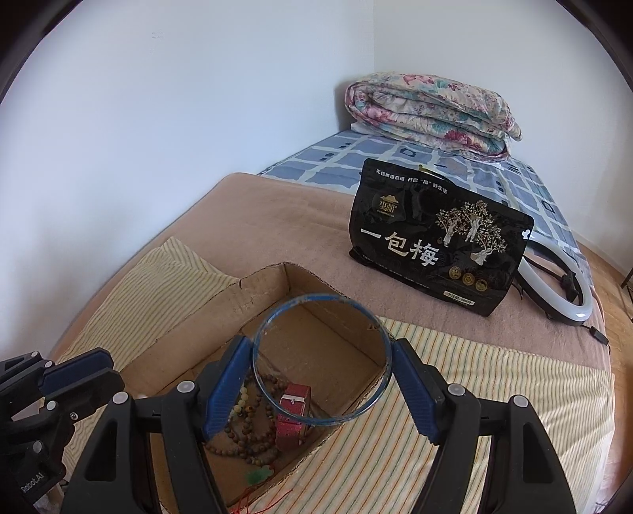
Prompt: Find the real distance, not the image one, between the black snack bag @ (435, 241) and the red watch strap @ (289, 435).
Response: 27.0 cm

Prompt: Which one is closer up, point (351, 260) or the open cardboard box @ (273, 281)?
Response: the open cardboard box @ (273, 281)

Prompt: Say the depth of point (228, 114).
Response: 48.0 cm

